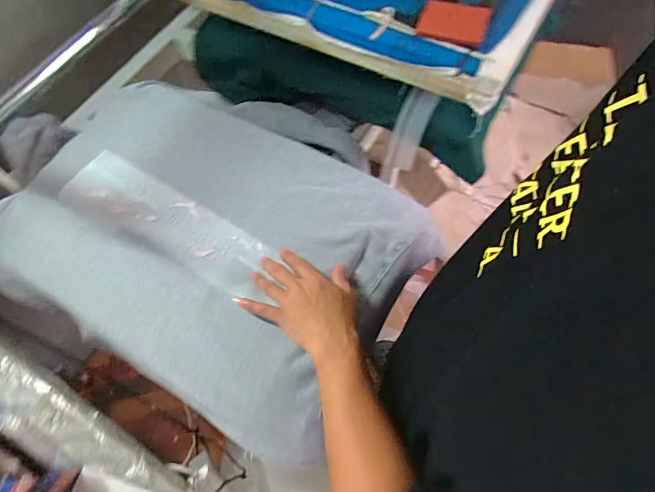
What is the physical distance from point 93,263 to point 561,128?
6.470 ft

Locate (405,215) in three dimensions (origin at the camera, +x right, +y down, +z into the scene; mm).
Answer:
(114, -44, 610)

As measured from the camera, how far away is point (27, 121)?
72.4 centimetres

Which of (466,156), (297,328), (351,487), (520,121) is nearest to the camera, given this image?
(351,487)

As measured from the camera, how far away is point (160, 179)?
0.635 metres

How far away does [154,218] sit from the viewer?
0.607 m

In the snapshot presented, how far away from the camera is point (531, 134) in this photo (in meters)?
1.863

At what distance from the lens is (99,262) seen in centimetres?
56.8

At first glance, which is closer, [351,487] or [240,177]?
[351,487]

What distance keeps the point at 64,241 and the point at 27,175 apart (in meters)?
0.277

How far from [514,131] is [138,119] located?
164.0cm

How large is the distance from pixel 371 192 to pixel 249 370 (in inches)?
12.46

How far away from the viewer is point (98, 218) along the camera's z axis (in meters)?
0.605

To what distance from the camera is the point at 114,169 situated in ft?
2.110

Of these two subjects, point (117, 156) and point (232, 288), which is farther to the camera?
point (117, 156)

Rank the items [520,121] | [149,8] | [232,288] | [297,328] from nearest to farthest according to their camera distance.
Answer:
[297,328]
[232,288]
[149,8]
[520,121]

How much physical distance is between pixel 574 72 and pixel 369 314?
6.088ft

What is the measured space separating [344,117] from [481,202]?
1034mm

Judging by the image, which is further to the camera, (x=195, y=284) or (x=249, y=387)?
(x=195, y=284)

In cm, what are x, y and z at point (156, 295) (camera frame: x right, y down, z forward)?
(-24.0, 7.0, 54.5)

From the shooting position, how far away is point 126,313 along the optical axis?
53.0 centimetres

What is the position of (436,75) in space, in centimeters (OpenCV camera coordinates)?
(15.4, -24.2, 59.8)

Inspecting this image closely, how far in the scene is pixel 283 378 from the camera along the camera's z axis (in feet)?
1.625
